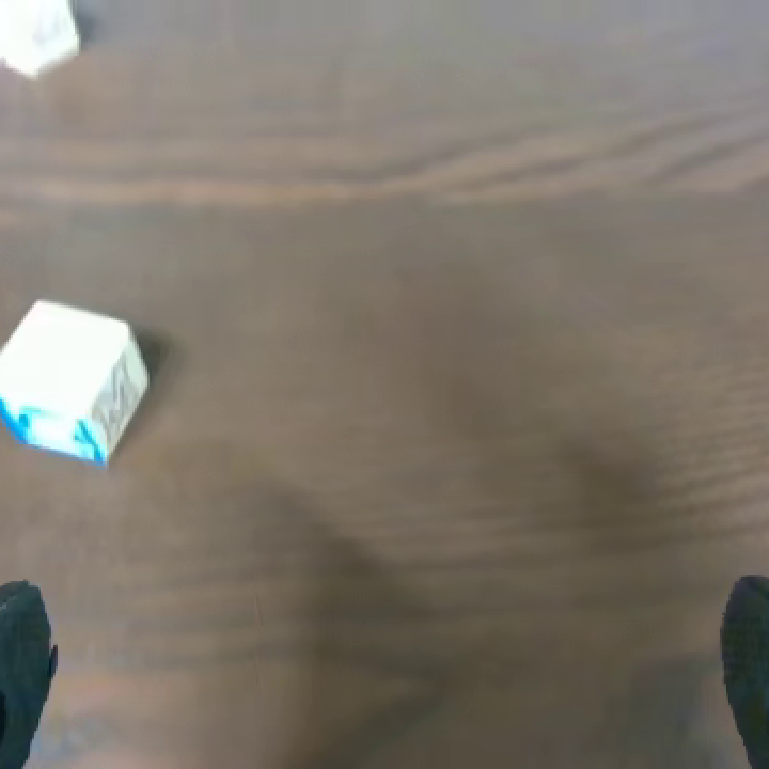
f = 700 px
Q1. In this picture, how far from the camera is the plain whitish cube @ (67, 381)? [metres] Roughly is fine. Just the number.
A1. 0.19

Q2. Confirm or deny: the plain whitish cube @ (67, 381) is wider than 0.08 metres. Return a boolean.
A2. False

